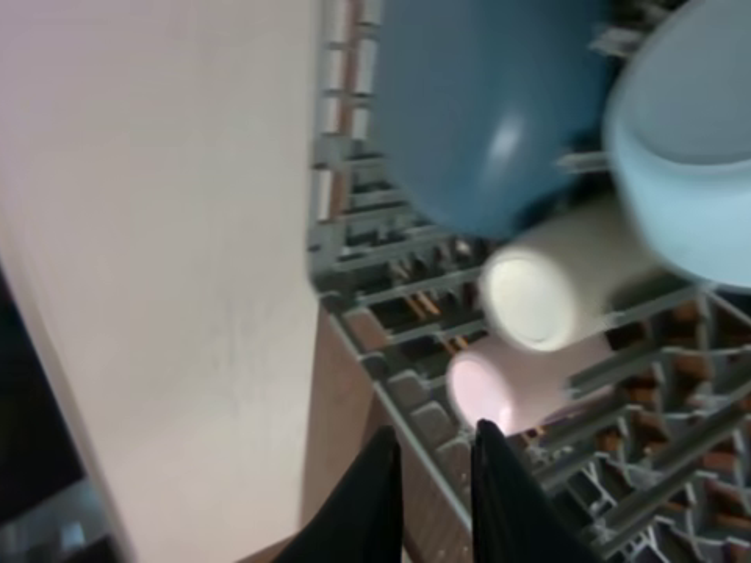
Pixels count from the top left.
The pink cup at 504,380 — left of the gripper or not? no
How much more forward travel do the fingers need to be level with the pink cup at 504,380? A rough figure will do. 17 cm along the approach axis.
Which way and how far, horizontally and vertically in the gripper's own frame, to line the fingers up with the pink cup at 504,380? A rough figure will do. It's 4 cm right and 10 cm down in the gripper's frame.
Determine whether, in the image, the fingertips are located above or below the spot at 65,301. The fingertips appear below the spot at 65,301 in the image.
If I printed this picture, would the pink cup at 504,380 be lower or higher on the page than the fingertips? In the picture, the pink cup at 504,380 appears higher than the fingertips.
